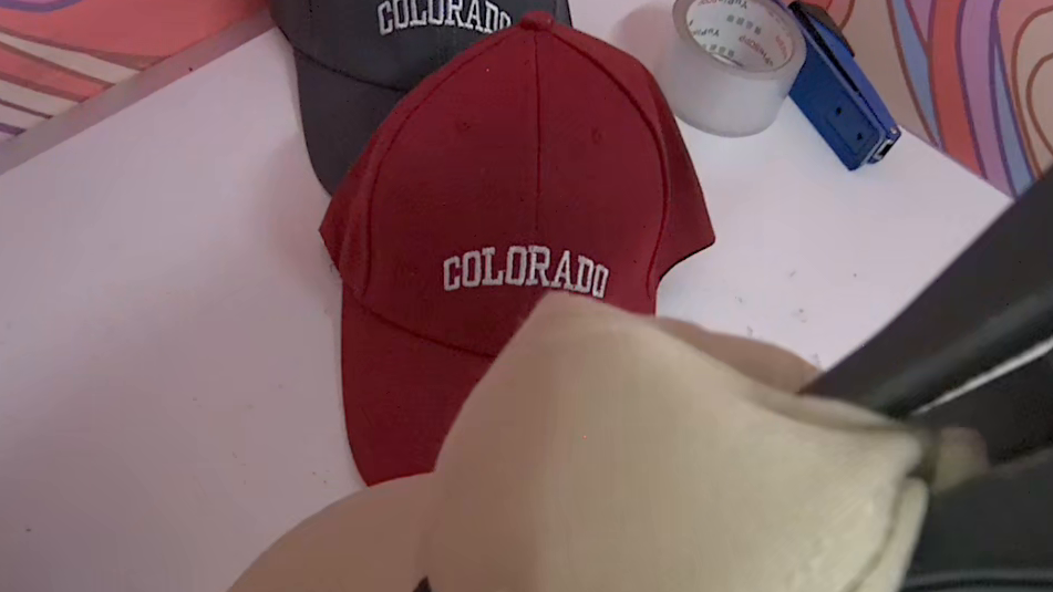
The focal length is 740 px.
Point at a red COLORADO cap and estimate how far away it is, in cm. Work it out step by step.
Location: (518, 189)
Endpoints: (342, 334), (667, 104)
Apparent span = √((667 − 342)² + (334 − 104)²) = 398 px
Actual span ≈ 20.5 cm
Depth = focal length × actual span ÷ apparent span = 740 × 20.5 ÷ 398 = 38.1 cm
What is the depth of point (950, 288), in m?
0.098
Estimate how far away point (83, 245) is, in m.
0.388
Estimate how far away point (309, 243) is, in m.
0.416
